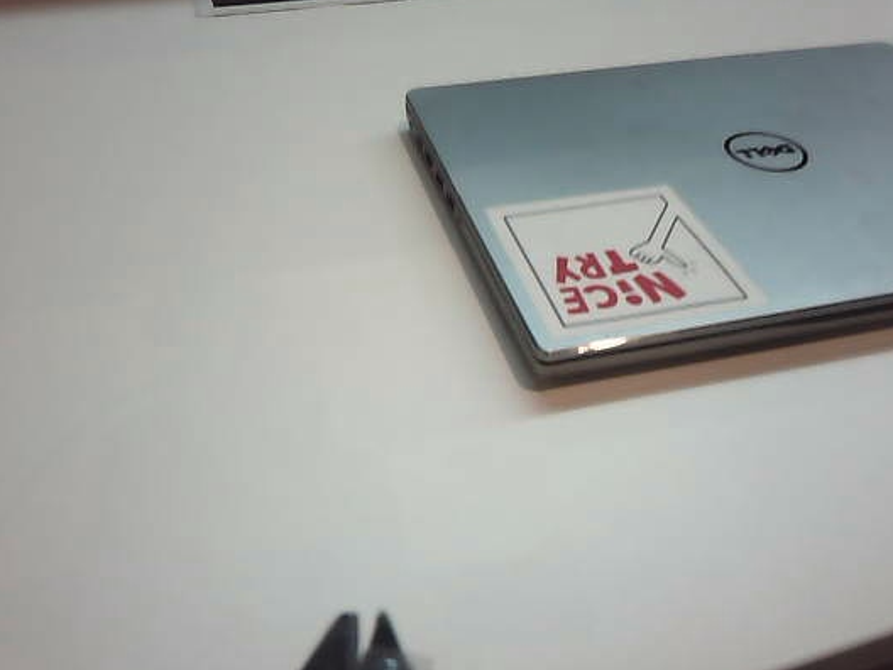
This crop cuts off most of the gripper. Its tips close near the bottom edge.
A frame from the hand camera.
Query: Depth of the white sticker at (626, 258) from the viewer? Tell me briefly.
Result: 13 in or so.
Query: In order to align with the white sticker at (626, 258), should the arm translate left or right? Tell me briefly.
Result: Right, judging by the image.
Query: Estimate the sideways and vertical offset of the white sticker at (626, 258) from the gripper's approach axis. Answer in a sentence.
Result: Go 3 in right and 2 in down.
